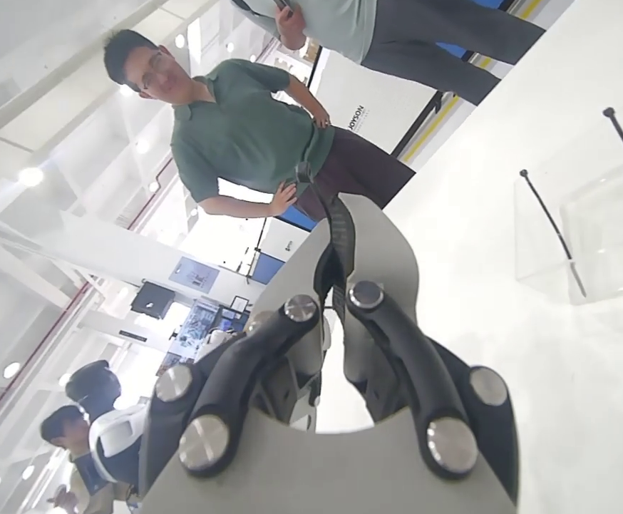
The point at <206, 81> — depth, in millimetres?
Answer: About 1047 mm.
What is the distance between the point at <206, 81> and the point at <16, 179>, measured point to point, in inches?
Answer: About 119.3 in.
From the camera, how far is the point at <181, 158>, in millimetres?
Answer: About 1065 mm.
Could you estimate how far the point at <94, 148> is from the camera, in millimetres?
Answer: About 3689 mm.
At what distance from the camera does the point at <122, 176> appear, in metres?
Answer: About 4.319 m.
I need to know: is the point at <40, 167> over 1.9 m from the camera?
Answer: Yes.
